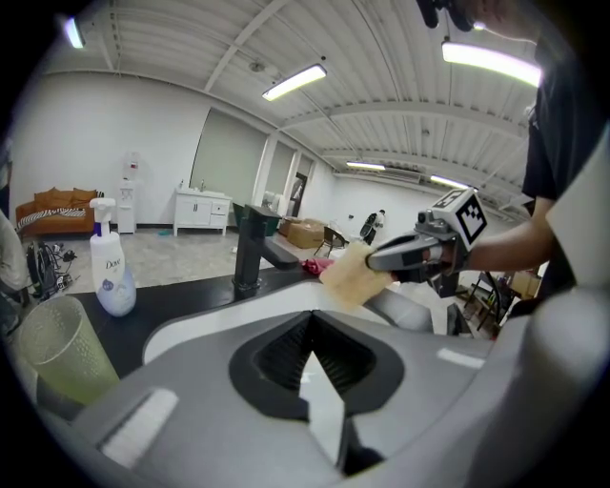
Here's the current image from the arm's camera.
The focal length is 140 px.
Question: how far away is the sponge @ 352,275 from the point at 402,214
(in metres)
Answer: Around 4.62 meters.

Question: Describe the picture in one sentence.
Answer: A fisheye view shows a person using a hand-held gripper to hold a tan sponge-like block near a black faucet, with a soap bottle and a translucent cup on the left and a large white room behind.

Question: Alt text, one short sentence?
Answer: A gripper holds a tan block beside a black faucet in a bright, white-walled room.

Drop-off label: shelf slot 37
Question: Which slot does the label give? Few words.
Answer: Shelf slot 37

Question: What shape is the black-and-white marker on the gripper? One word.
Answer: Square

